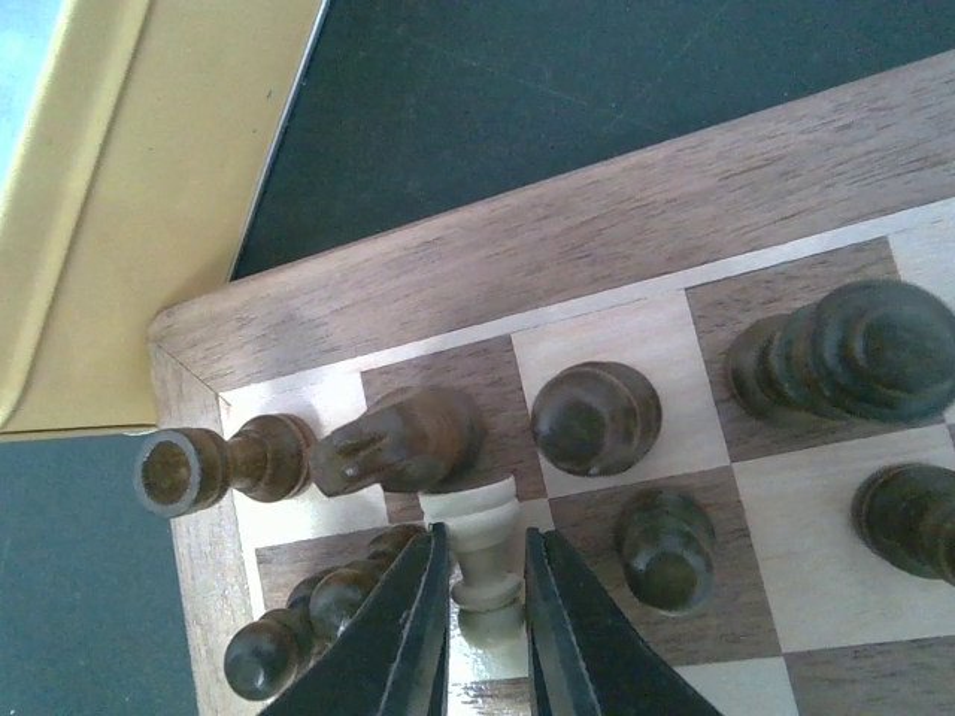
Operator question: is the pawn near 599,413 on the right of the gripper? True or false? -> true
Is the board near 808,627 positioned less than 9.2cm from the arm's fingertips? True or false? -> true
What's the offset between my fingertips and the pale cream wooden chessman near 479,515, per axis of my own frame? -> left: 0.1cm / up: 1.0cm / back: 0.0cm
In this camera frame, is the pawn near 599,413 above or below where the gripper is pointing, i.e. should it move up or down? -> up
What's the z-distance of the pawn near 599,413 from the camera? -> 6.1cm
